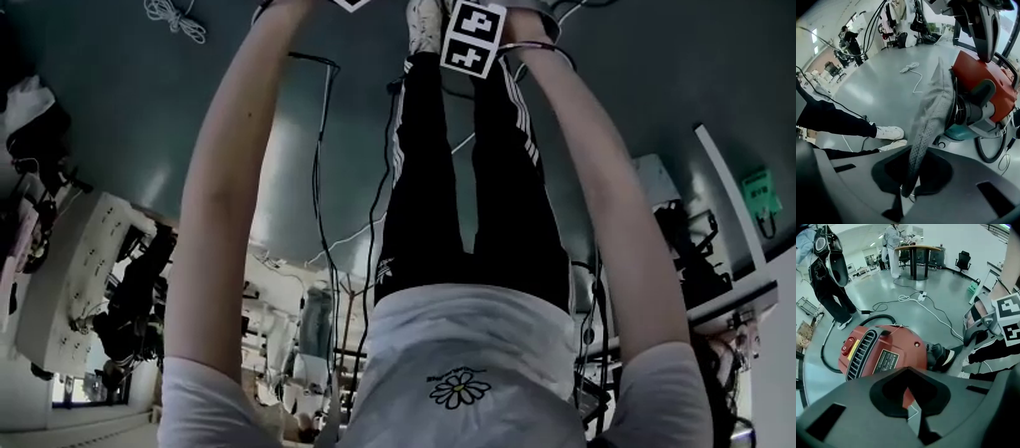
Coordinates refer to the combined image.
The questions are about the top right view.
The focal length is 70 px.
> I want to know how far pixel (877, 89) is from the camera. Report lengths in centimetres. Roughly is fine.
Around 74 centimetres.
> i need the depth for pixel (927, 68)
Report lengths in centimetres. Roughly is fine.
Around 75 centimetres.
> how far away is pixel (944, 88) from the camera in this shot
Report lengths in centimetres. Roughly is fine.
Around 8 centimetres.
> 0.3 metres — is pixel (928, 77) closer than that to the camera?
No.
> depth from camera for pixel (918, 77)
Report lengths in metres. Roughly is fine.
Around 0.69 metres.
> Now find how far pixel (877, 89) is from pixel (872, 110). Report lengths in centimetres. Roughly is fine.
Around 29 centimetres.
